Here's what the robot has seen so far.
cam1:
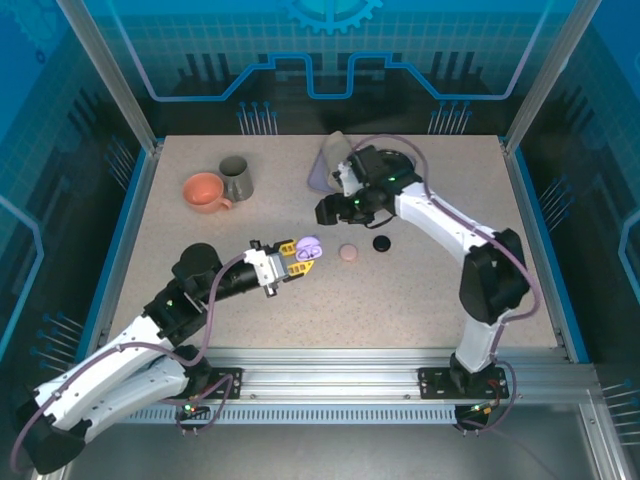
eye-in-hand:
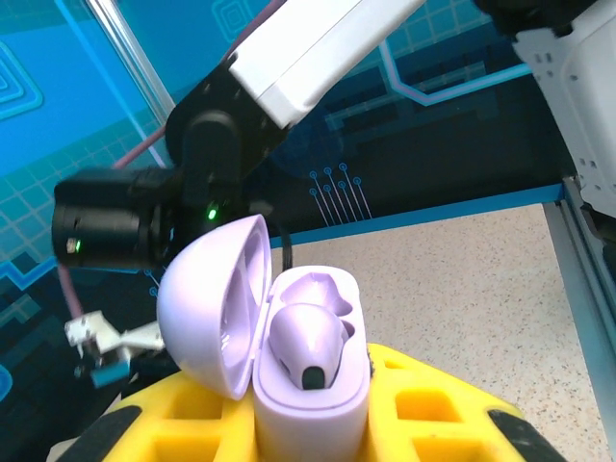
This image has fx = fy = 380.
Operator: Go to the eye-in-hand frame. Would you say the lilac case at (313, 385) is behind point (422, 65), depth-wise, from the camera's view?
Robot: No.
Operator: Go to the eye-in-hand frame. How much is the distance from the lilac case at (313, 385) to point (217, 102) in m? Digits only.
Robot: 0.193
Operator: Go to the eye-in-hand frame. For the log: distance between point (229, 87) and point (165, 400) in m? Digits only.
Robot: 0.189
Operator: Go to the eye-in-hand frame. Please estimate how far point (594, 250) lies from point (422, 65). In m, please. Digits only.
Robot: 0.388
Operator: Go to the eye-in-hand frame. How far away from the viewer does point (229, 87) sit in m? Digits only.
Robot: 0.214
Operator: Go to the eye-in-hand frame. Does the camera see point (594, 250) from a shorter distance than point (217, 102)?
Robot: No.
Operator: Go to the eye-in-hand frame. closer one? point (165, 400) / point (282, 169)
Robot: point (165, 400)
